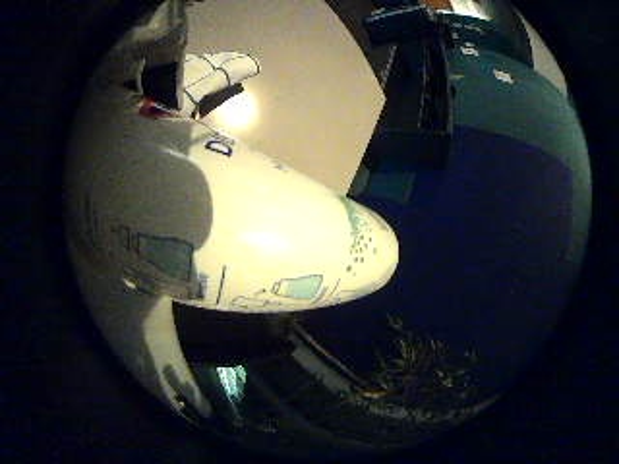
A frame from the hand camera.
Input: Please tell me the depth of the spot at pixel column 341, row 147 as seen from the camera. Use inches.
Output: Approximately 17.4 inches
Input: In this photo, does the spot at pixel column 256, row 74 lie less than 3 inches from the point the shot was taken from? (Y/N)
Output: N
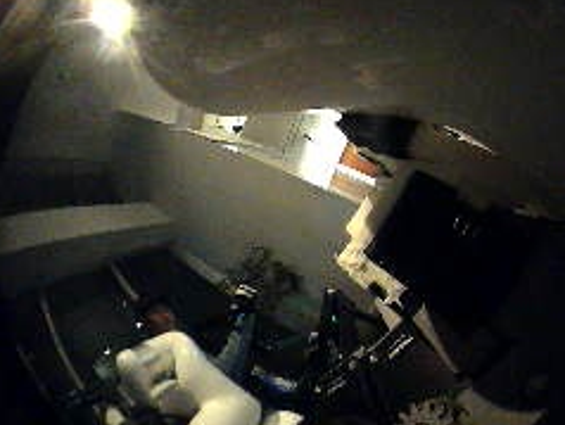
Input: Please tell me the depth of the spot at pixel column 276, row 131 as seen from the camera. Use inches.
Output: Approximately 163.0 inches
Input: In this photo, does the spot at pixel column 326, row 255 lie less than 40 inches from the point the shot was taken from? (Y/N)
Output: N
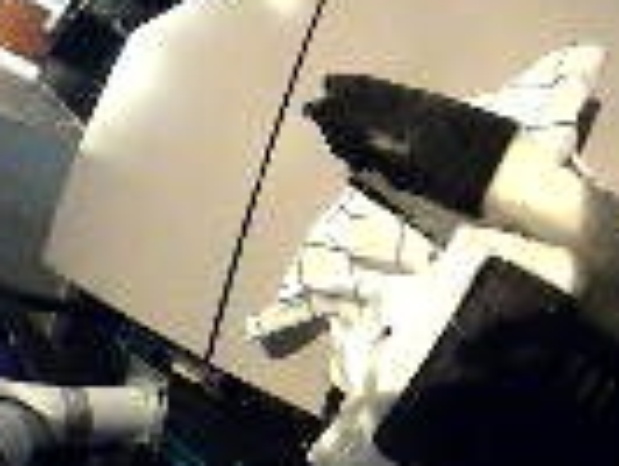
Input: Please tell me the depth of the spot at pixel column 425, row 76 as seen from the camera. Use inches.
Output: Approximately 16.4 inches
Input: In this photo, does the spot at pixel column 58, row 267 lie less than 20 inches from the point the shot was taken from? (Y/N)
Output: N
